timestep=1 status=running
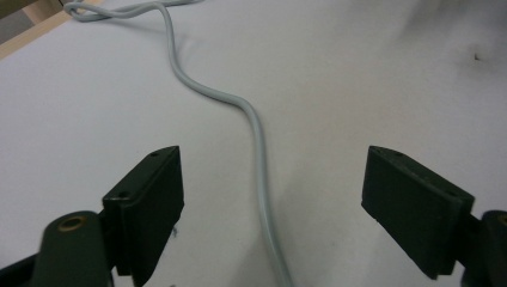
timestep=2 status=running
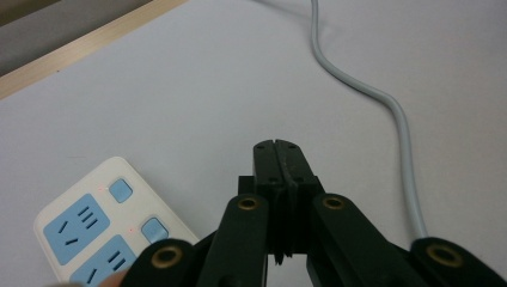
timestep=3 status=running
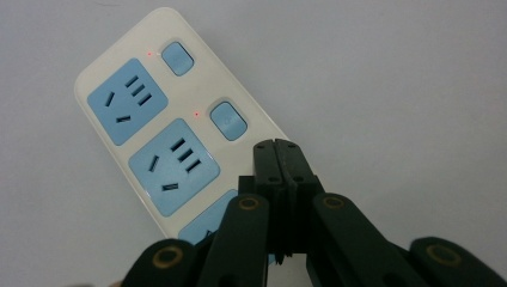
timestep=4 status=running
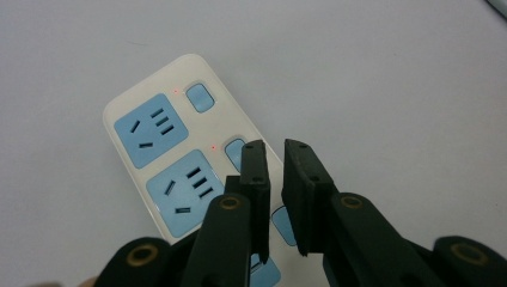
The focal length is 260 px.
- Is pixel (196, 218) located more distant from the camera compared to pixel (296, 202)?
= Yes.
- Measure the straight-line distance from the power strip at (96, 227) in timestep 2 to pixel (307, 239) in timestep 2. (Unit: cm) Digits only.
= 14.4
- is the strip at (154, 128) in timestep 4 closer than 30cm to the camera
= Yes.
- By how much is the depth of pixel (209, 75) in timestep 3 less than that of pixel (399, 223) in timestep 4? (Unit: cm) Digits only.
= 2.3
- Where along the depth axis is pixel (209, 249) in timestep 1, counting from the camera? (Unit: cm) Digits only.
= 15.6
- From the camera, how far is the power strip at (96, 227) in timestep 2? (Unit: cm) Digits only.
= 16.2
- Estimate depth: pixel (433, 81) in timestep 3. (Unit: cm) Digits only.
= 13.5
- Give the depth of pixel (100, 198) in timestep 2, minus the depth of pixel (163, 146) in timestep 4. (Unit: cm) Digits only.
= 3.3
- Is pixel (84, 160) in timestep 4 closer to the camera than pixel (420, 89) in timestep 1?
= Yes.
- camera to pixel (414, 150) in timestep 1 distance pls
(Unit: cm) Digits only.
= 18.4
